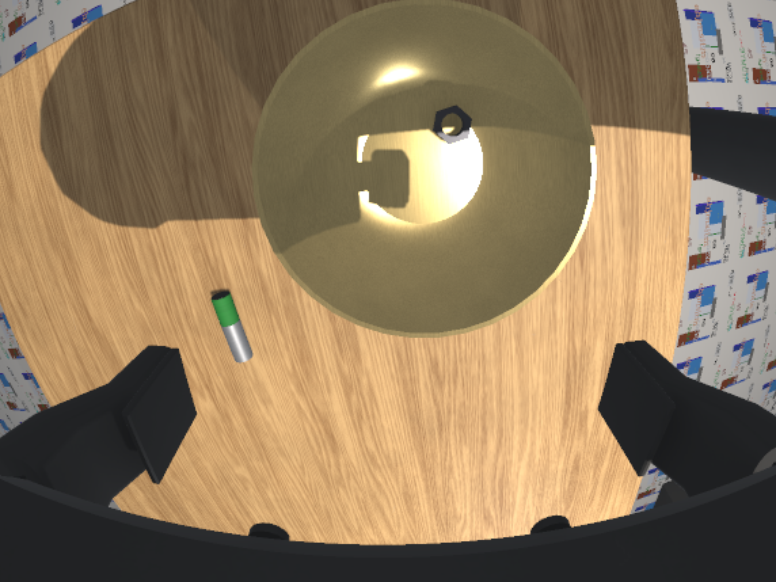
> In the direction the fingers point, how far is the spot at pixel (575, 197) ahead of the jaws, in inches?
The approach-axis offset between the TCP and the spot at pixel (575, 197) is 4.8 in.
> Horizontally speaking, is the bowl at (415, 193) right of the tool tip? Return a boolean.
True
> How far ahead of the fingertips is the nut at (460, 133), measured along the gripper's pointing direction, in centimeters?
Along the gripper's pointing direction, the nut at (460, 133) lies ahead of the fingertips by 15.5 cm.
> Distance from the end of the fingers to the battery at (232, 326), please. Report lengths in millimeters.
The battery at (232, 326) is located 205 mm from the end effector's fingertips.
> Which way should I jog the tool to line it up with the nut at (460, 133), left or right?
In this image, the nut at (460, 133) sits on the gripper's right.
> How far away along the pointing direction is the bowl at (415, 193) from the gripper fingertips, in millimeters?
Looking down the gripper's axis, the fingertips are behind the bowl at (415, 193) by 166 mm.
